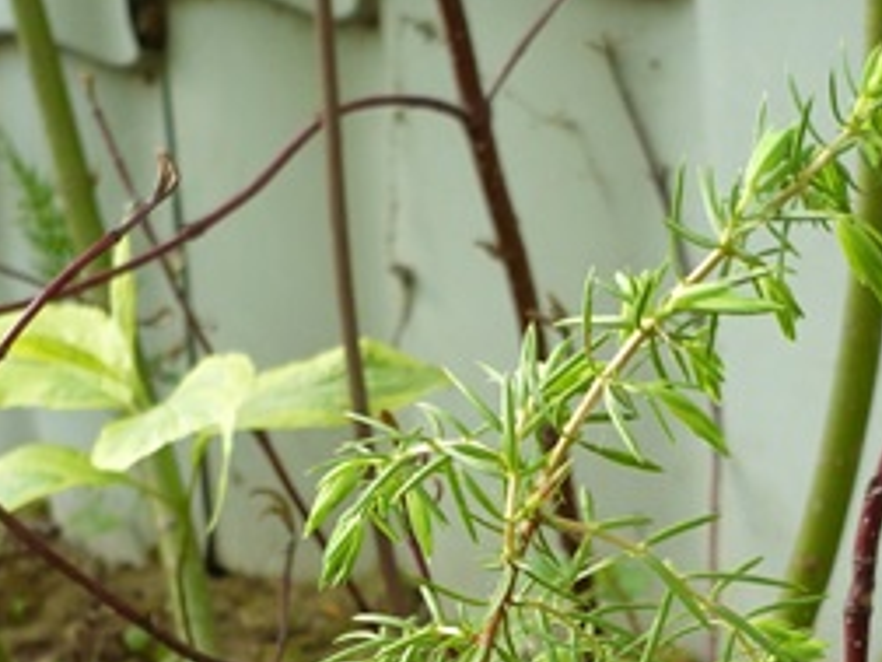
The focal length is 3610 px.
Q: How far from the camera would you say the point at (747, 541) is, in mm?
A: 1114 millimetres
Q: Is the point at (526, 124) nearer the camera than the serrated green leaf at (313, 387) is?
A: No
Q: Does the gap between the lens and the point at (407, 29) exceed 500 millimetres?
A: Yes
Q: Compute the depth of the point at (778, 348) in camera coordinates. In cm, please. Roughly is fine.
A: 107 centimetres
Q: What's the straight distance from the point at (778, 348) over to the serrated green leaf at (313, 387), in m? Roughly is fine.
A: 0.18 metres
